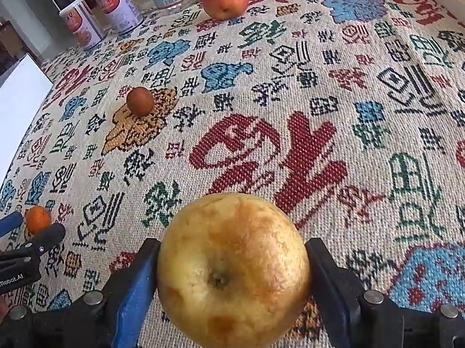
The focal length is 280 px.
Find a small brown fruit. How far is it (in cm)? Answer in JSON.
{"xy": [139, 100], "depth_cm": 26.4}
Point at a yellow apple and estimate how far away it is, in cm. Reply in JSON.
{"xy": [233, 274], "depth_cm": 8.6}
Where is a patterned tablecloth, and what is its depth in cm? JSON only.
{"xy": [384, 133], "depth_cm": 17.8}
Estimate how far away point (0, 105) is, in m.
0.349
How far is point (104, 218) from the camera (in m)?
0.222
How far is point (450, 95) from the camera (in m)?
0.171
